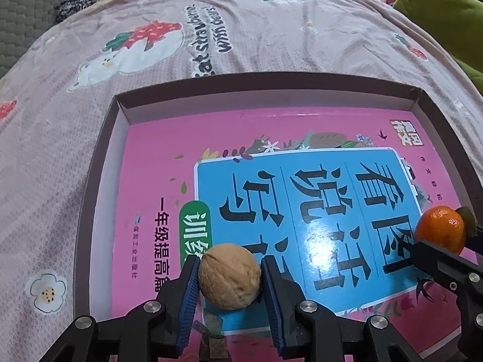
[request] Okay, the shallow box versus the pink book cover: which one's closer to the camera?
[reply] The shallow box.
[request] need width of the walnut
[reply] 28 mm.
